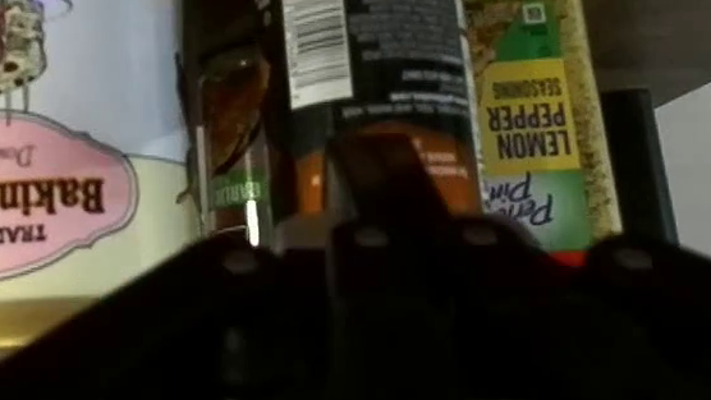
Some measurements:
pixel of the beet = No beet in this image
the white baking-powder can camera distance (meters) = 0.179
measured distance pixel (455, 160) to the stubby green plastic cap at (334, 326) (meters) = Stubby green plastic cap not visible
